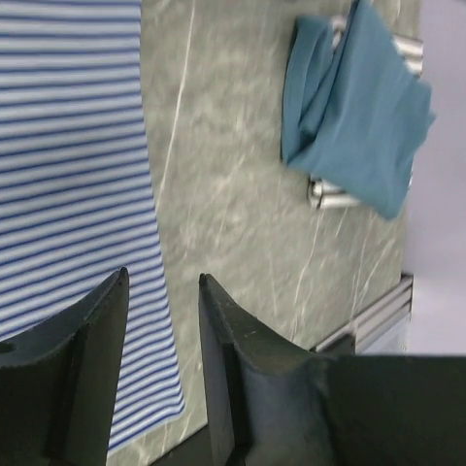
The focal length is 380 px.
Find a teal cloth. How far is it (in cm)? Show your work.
Position in the image: (357, 116)
Edges: (326, 179), (382, 21)
Apparent size = √((382 − 326)² + (179 − 21)²) = 168 px
Real size ≈ 18.0 cm
Depth = focal length × real size / apparent size = 380 × 18.0 / 168 = 40.7 cm
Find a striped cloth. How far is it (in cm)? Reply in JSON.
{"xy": [12, 196], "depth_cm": 24.0}
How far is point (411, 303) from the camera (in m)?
0.66
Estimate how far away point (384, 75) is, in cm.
41.2
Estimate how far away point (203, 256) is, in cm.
34.8
